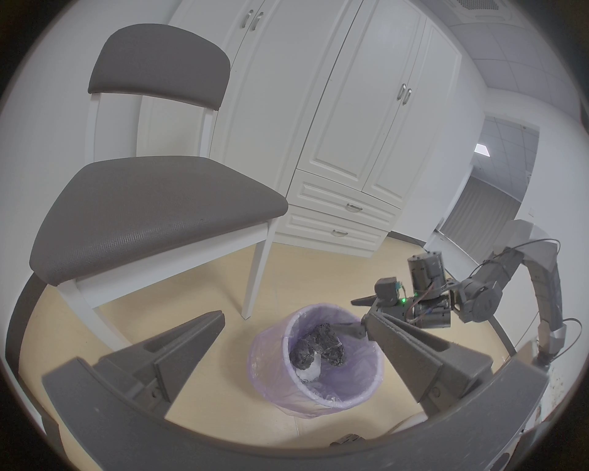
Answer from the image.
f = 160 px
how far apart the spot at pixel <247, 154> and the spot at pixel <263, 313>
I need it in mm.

664 millimetres

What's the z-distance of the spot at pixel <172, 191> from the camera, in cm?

18.6 centimetres

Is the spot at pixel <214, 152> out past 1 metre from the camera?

no

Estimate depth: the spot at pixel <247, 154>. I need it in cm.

64.6 centimetres

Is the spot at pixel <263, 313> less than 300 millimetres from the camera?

no

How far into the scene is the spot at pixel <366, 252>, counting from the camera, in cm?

114.2 centimetres

